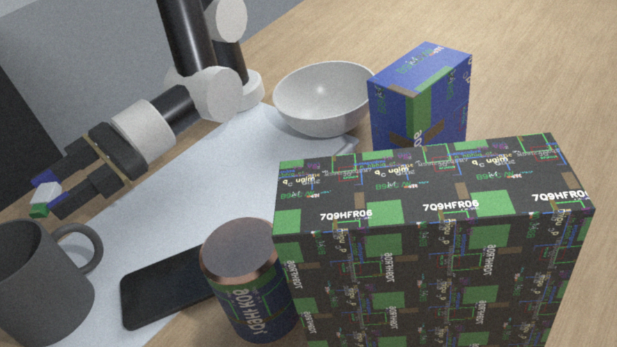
what's the real distance the box at [431, 243] to the bowl at [324, 98]
[mm] Roughly is fine. Number only.
=> 494
Distance of the can at [249, 279] from the lens, in mm? Roughly is fine. Number only.
=> 372
what's the gap in depth from the spot at pixel [519, 212] to the bowl at [324, 98]
[mm] Roughly is fine. Number only.
=> 483
